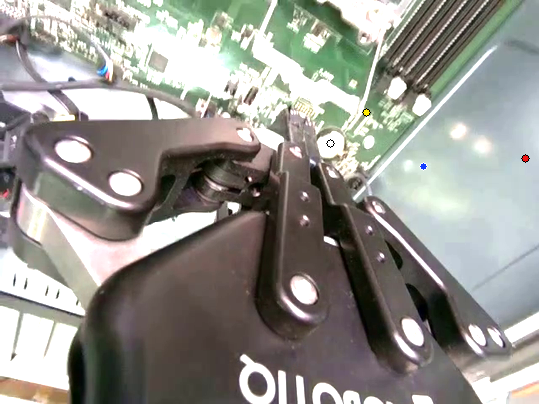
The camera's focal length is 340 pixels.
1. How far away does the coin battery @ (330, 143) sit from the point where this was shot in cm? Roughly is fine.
Around 23 centimetres.
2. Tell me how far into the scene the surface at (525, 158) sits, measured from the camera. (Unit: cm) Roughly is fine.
About 17 centimetres from the camera.
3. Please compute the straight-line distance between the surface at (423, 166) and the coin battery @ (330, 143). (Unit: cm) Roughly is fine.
My estimate is 6 centimetres.
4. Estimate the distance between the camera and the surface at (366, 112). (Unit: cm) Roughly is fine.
22 centimetres or so.
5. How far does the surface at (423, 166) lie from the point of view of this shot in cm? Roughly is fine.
Its depth is about 20 centimetres.
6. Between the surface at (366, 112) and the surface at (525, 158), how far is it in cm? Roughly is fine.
~9 centimetres
